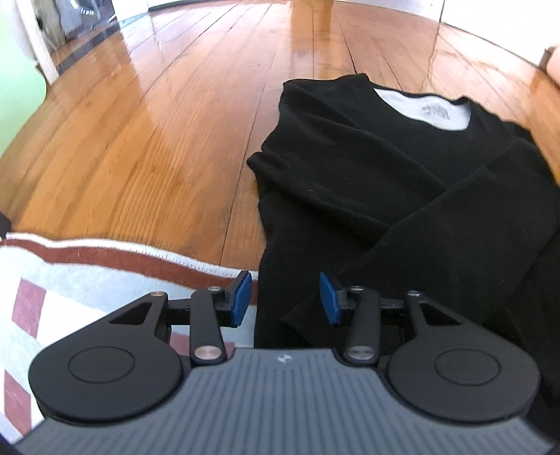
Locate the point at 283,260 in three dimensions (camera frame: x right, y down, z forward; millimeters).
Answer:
(1, 25, 170)

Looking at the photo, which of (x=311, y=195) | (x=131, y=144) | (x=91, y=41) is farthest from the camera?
(x=91, y=41)

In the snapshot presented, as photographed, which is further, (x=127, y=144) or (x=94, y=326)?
(x=127, y=144)

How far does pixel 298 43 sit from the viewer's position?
1.298 feet

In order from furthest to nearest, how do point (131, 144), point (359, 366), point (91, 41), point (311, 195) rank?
point (91, 41), point (131, 144), point (311, 195), point (359, 366)

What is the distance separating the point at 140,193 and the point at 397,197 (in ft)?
0.75

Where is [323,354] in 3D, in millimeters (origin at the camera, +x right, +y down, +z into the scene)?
(11, 34, 62)

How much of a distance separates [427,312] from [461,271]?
0.312 feet

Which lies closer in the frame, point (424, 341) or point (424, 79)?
point (424, 341)

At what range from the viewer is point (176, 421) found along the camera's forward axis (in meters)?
0.04

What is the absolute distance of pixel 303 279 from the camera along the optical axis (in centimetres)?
16.3

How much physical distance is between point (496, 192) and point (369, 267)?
15.9 centimetres

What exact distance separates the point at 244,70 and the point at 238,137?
15.7cm

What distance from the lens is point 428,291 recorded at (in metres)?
0.14

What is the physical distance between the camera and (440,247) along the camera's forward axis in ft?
0.51

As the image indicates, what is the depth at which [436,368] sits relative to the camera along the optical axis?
0.05 metres

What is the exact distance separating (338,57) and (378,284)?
1.225ft

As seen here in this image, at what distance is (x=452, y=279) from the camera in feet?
0.48

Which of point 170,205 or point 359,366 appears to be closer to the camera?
point 359,366

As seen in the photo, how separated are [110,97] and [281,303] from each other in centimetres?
43.3

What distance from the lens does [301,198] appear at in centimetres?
19.7

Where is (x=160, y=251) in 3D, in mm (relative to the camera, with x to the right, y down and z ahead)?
(-97, 23, 195)

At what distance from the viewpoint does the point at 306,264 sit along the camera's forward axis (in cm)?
16.9
